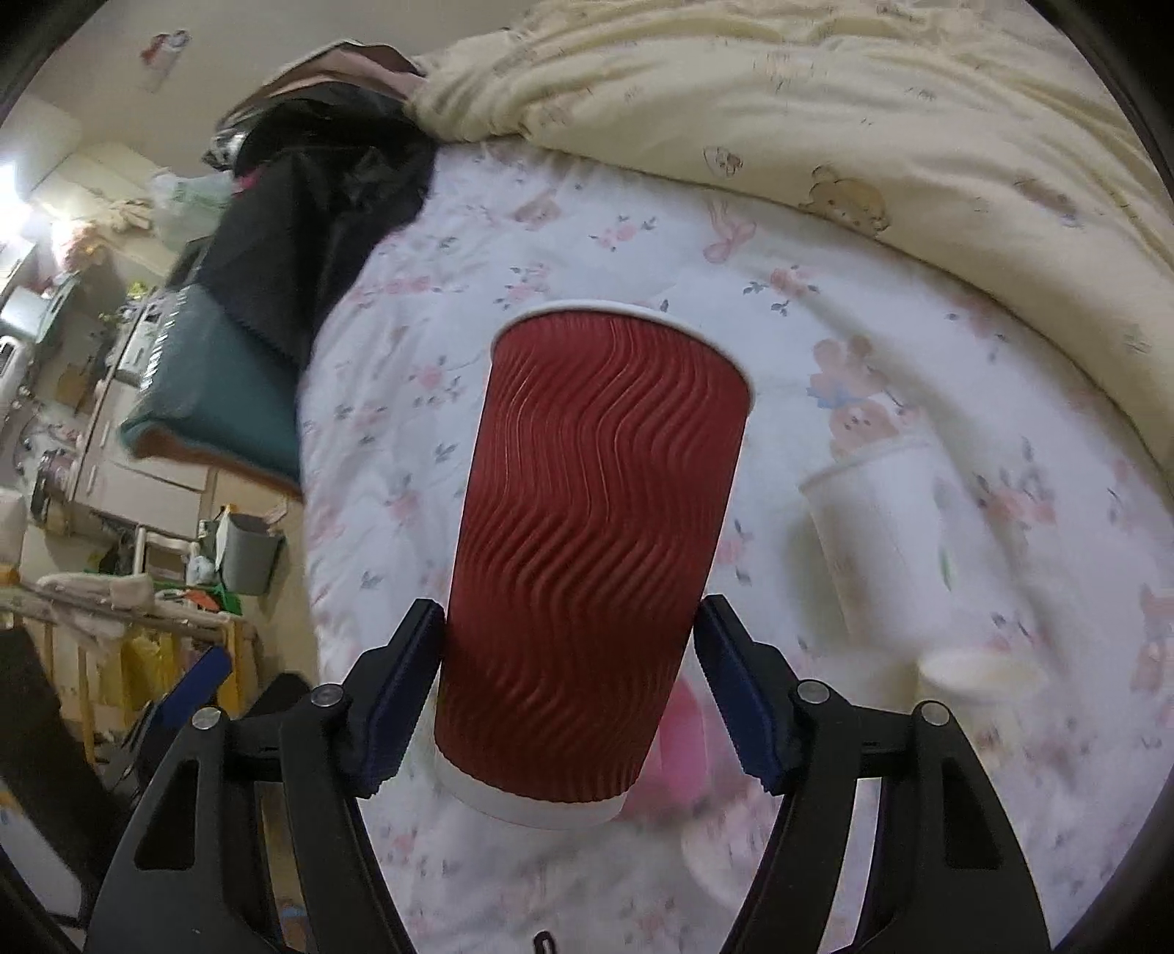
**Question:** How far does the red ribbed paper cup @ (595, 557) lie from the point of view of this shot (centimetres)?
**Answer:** Around 9.7 cm.

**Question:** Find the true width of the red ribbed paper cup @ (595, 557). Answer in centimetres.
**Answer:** Maybe 6.4 cm.

